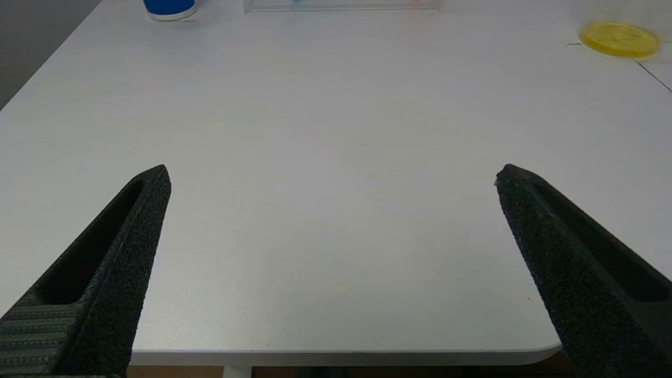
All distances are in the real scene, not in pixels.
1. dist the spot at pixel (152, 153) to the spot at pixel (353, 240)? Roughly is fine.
190 millimeters
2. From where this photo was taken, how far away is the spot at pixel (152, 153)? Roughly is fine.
344 millimeters
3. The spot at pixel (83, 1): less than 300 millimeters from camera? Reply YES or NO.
NO
